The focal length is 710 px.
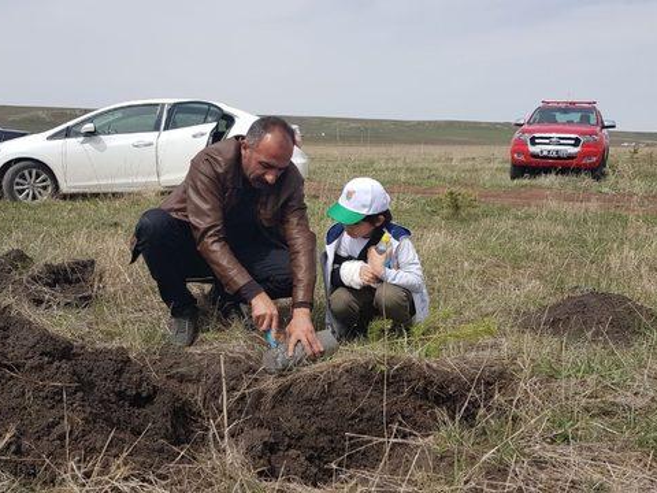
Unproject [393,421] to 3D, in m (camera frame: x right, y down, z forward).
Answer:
(0.23, 0.63, 2.58)

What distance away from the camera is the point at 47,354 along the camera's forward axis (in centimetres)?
268

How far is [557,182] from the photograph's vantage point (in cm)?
1196

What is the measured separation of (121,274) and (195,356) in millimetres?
1547

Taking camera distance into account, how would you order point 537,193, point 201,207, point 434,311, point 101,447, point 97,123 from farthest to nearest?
point 537,193
point 97,123
point 434,311
point 201,207
point 101,447

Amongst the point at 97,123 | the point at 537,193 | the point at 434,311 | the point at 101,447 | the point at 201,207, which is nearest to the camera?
the point at 101,447

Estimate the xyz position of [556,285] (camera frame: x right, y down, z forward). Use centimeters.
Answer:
(150, 26, 469)

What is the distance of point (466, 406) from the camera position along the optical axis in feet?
8.54

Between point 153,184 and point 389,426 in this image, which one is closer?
point 389,426

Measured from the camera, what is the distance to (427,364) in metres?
2.80

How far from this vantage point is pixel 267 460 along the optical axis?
229 cm

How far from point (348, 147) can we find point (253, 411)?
4163 centimetres

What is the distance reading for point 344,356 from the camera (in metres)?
2.87

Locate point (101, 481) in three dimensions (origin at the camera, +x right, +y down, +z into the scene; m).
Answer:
(-0.68, 0.70, 2.14)

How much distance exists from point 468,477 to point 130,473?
1.02 metres

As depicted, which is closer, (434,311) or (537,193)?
(434,311)

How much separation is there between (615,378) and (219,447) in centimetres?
159

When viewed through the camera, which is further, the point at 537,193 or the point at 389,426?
the point at 537,193

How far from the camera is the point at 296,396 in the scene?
267 centimetres

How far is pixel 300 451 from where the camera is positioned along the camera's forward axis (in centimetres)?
239

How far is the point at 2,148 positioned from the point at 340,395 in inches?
292

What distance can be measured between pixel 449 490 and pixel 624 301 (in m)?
2.09

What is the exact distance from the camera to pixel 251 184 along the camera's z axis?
3415 mm
